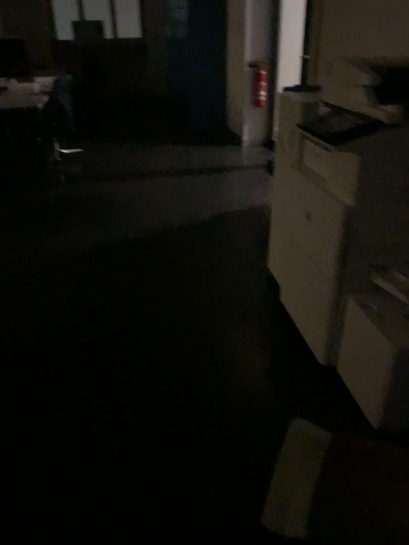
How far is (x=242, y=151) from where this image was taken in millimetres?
4832

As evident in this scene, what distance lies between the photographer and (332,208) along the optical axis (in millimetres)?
1704

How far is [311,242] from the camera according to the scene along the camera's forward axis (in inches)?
72.0

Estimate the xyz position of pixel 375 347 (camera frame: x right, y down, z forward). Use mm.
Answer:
(601, 283, 1597)

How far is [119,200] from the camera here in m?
3.98

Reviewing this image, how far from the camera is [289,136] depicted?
6.68ft

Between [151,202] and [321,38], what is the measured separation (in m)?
1.80

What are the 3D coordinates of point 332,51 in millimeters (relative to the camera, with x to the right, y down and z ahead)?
(830, -1391, 2934)

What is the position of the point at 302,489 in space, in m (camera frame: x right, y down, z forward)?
(0.25, 0.57, 1.16)

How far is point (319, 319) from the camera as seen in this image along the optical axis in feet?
6.10

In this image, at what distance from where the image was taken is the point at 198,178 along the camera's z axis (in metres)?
4.39

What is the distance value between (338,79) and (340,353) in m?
1.08

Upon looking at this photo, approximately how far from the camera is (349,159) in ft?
5.55

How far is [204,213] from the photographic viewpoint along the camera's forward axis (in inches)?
142

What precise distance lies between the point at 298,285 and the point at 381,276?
38 centimetres
